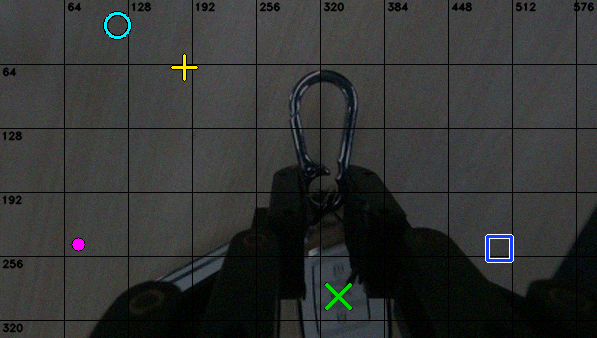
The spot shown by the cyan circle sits one hundred twenty millimetres from the camera.
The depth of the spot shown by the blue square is one hundred thirty-six millimetres.
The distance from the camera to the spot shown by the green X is one hundred twenty-seven millimetres.
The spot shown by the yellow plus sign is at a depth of one hundred twenty-three millimetres.
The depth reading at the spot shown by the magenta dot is one hundred forty-one millimetres.
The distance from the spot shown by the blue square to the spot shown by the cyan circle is one hundred eighty-seven millimetres.
